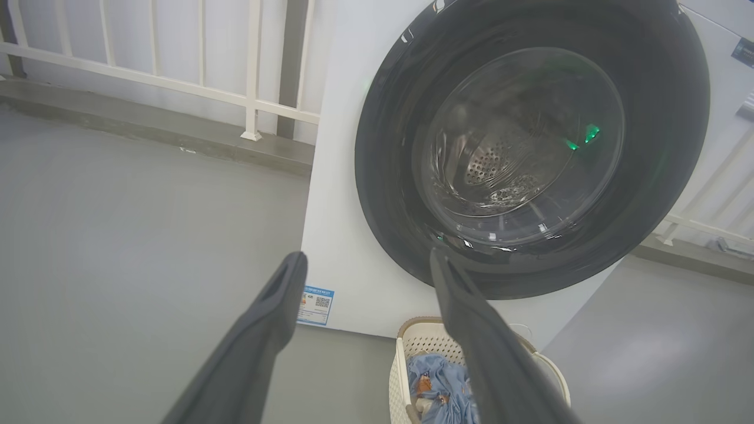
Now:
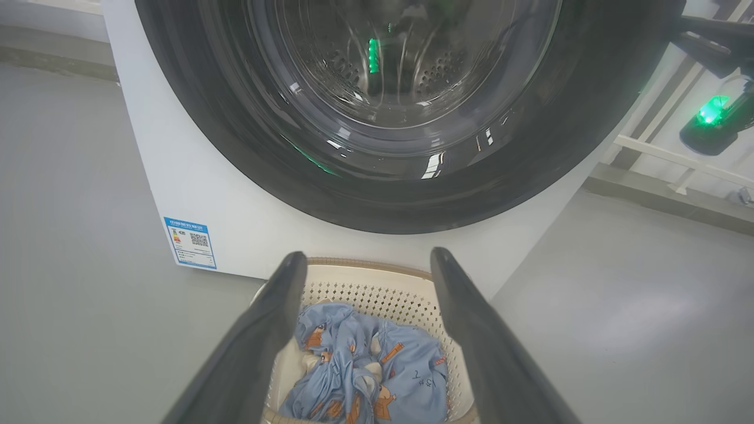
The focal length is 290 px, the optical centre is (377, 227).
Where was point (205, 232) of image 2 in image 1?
[330, 296]
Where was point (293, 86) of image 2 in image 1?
[431, 196]
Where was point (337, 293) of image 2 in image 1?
[431, 345]
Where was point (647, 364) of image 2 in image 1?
[668, 398]
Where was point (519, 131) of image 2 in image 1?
[587, 230]
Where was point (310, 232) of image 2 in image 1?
[416, 296]
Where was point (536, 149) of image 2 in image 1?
[599, 243]
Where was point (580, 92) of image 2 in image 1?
[629, 209]
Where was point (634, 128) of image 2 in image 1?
hidden
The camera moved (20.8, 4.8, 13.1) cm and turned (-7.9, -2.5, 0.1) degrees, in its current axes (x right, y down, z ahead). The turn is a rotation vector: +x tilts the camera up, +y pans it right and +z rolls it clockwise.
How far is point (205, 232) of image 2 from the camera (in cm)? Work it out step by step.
Match in image 1: (330, 296)
Lens distortion: small
With the camera's turn undone = (330, 296) rotated by (7.9, 2.5, -0.1) degrees = (344, 255)
Shift in x = 344 - 205 = 139 px
Pixels from centre = 344 - 377 = -33 px
Depth = (focal length · move right - pixels from centre · move ahead) / shift = (290 · 20.8 - (-33) · 13.1) / 139 = (6032 - (-432.3)) / 139 = 6464.3 / 139 = 46.5 cm
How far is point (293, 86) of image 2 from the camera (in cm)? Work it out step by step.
Match in image 1: (431, 196)
Lens distortion: small
With the camera's turn undone = (431, 196) rotated by (7.9, 2.5, -0.1) degrees = (446, 154)
Shift in x = 446 - 293 = 153 px
Pixels from centre = 446 - 377 = 69 px
Depth = (focal length · move right - pixels from centre · move ahead) / shift = (290 · 20.8 - 69 · 13.1) / 153 = (6032 - 903.9) / 153 = 5128.1 / 153 = 33.5 cm
